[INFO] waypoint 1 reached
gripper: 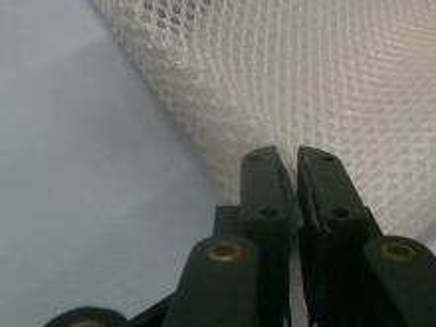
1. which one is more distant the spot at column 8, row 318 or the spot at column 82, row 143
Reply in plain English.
The spot at column 82, row 143.
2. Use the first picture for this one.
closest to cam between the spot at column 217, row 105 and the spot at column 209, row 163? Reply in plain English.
The spot at column 217, row 105 sits closer.
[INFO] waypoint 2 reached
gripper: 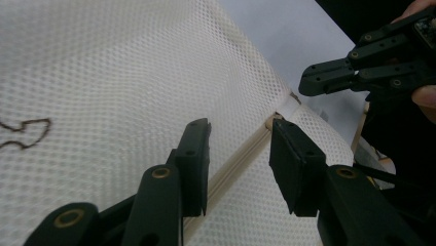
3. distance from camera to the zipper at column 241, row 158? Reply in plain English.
Approximately 16.4 cm.
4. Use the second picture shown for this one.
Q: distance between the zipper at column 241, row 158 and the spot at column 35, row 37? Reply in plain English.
It comes to 14.9 cm.
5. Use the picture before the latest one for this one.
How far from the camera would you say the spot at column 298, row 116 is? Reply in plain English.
Estimated at 14.4 cm.
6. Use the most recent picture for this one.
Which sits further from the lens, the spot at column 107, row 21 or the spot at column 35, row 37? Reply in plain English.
The spot at column 107, row 21, by depth.
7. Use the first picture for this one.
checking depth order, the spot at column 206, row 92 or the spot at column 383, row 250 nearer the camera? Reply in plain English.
The spot at column 383, row 250 is closer.
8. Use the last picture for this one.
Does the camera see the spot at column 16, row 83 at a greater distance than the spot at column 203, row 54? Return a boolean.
False
